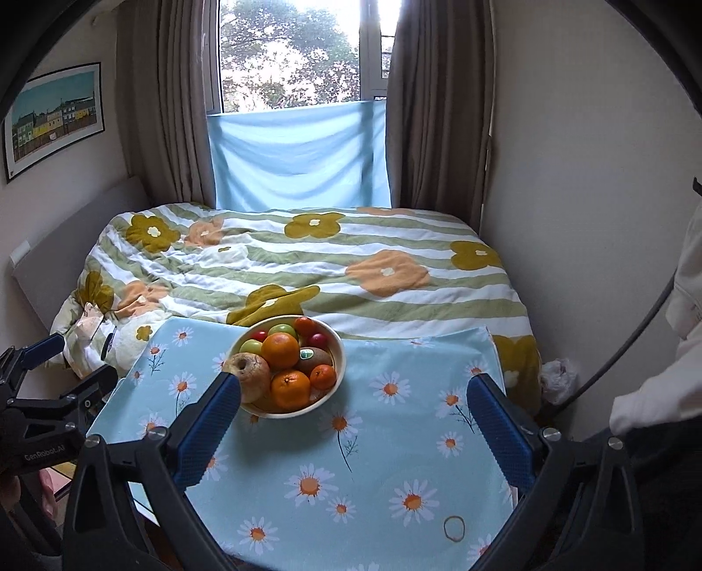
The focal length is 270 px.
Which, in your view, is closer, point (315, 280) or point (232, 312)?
point (232, 312)

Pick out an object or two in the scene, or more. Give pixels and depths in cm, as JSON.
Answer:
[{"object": "cream bowl", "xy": [339, 374], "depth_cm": 39.0}, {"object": "daisy-print table", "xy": [377, 466], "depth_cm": 30.6}, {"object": "kiwi", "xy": [314, 355], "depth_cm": 40.0}, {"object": "green-striped flower quilt", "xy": [307, 268], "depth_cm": 95.9}, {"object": "big brownish apple", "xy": [248, 371], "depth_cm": 32.5}]

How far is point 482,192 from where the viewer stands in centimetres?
126.7

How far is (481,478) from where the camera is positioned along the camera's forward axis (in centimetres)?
27.4

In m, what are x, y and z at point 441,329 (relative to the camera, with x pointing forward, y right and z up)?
(0.716, 0.249, -0.082)

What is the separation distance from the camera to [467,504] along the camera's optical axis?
25.0 cm

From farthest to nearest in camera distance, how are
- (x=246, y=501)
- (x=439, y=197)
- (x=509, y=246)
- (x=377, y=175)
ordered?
(x=377, y=175) → (x=439, y=197) → (x=509, y=246) → (x=246, y=501)

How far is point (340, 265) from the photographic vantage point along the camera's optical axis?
3.196 ft

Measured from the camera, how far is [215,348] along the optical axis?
462 millimetres

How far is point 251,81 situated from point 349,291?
141.6 centimetres

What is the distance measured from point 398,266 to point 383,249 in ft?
0.42

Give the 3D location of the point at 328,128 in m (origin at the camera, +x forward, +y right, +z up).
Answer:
(1.307, -0.130, 0.978)

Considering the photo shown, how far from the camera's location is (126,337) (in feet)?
2.19

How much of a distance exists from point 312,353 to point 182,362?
0.875 ft

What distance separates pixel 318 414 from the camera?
1.209 ft

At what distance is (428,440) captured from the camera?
0.33m

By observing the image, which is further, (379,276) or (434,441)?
(379,276)

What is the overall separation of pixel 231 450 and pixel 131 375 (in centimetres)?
26.6
